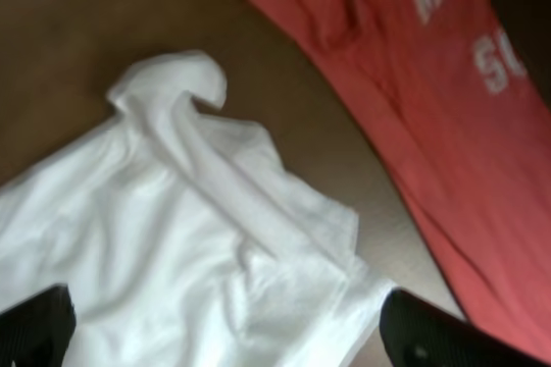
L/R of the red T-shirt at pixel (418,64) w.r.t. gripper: right
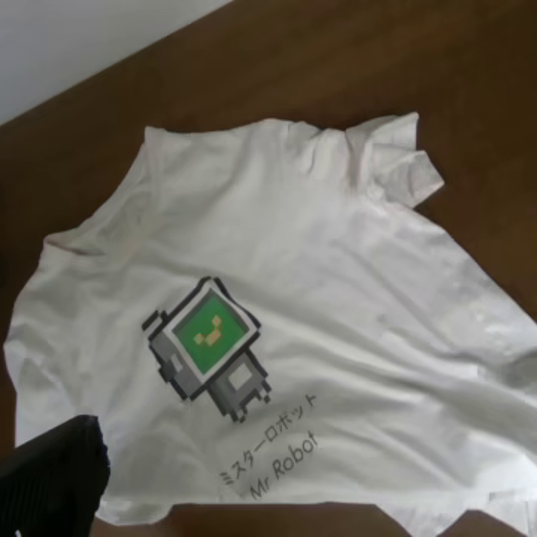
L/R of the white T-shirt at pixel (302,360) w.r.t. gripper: left
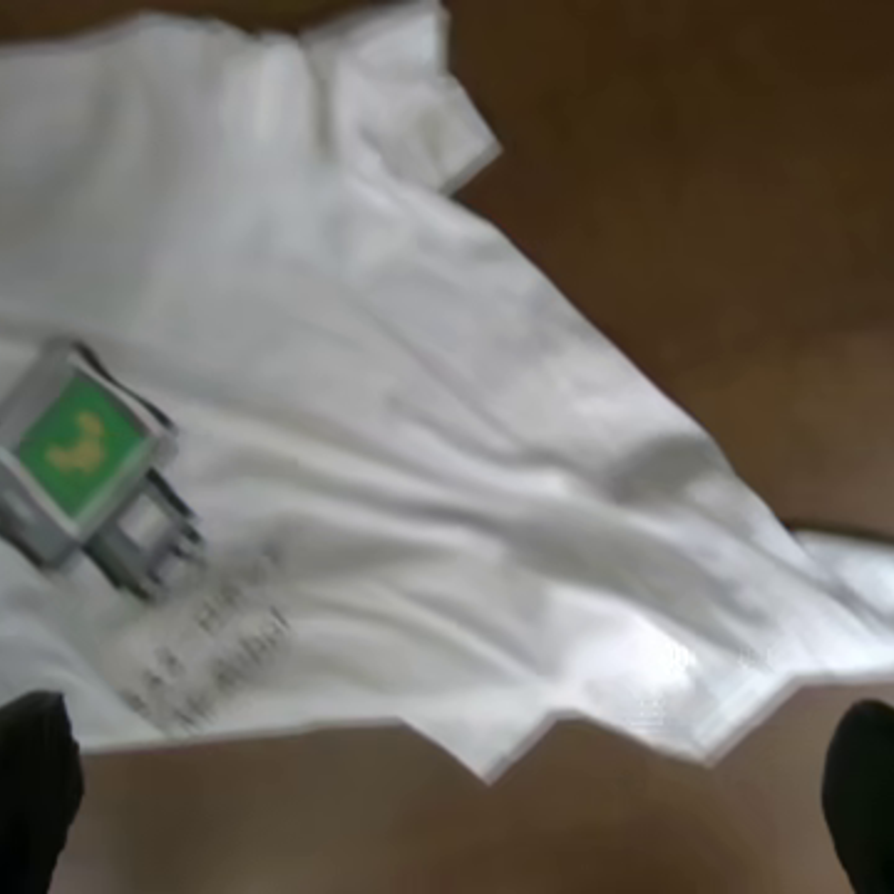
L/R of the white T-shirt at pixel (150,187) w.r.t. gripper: left
